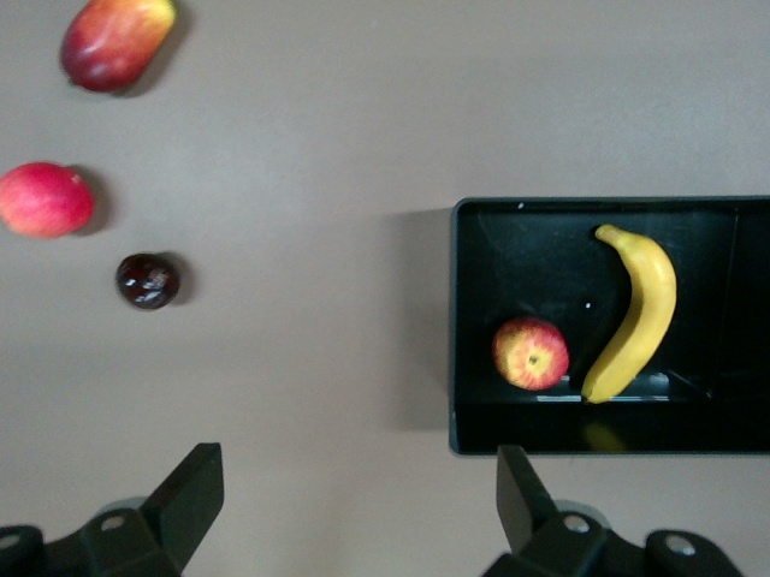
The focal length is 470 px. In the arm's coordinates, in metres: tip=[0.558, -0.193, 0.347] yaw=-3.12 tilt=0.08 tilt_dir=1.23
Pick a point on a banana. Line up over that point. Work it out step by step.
Banana: at (638, 317)
Spot straight below the gripper: (389, 296)
Offset right in the picture ≈ 0.255 m
Offset up in the picture ≈ -0.020 m
Picture right, in the arm's axes = (cos(yaw), sin(yaw)) = (cos(-3.12), sin(-3.12)) = (-1.000, -0.022)
Picture up, in the arm's axes = (-sin(yaw), cos(yaw)) = (0.022, -1.000)
Move = offset right × picture right + offset up × picture up = 0.255 × (-1.000, -0.022) + (-0.020) × (0.022, -1.000) = (-0.255, 0.014) m
Target = tip + move = (0.558, -0.193) + (-0.255, 0.014) = (0.303, -0.179) m
Distance to move = √((-0.255)² + 0.014²) = 0.255 m
Lined up already (within 0.02 m)? 0.255 ≥ 0.02, so no
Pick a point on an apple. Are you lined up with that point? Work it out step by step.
Apple: at (529, 354)
Spot straight below the gripper: (389, 296)
Offset right in the picture ≈ 0.138 m
Offset up in the picture ≈ -0.048 m
Picture right, in the arm's axes = (cos(yaw), sin(yaw)) = (cos(-3.12), sin(-3.12)) = (-1.000, -0.022)
Picture up, in the arm's axes = (-sin(yaw), cos(yaw)) = (0.022, -1.000)
Move = offset right × picture right + offset up × picture up = 0.138 × (-1.000, -0.022) + (-0.048) × (0.022, -1.000) = (-0.139, 0.045) m
Target = tip + move = (0.558, -0.193) + (-0.139, 0.045) = (0.419, -0.148) m
Distance to move = √((-0.139)² + 0.045²) = 0.146 m
Lined up (within 0.02 m)? 0.146 ≥ 0.02, so no
